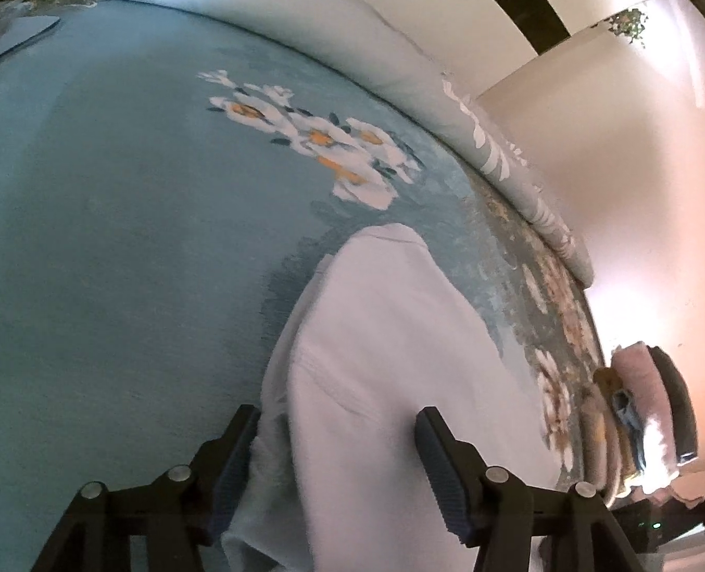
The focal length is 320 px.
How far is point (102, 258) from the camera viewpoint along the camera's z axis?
100 mm

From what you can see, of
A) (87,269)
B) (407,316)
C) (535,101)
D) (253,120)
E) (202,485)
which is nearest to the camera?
(202,485)

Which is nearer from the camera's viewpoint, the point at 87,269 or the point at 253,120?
the point at 87,269

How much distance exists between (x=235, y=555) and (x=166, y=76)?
28.5cm

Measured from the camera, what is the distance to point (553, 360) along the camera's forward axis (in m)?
0.380

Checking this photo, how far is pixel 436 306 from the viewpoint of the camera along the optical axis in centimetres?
17.6

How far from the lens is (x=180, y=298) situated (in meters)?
0.117

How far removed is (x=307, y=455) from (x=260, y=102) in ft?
0.823

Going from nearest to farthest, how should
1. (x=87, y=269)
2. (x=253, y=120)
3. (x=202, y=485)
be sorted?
(x=202, y=485), (x=87, y=269), (x=253, y=120)

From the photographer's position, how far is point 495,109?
2862mm

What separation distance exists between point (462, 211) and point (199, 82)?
0.310 m

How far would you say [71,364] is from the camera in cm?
7.6

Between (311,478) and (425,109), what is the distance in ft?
1.533

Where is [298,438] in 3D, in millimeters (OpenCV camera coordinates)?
(-17, 47, 90)

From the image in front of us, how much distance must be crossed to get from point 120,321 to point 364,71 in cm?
40.0

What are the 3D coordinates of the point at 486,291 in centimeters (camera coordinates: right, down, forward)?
(13.5, 0.3, 30.3)

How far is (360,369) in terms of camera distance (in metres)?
0.122

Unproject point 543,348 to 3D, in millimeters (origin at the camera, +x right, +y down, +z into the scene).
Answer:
(257, 76, 366)

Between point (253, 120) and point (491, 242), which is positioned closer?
point (253, 120)

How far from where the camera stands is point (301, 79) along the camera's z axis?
11.12 inches

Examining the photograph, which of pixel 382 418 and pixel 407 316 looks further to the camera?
pixel 407 316

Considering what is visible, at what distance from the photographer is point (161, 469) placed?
0.267ft

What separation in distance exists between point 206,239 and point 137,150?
0.069 m
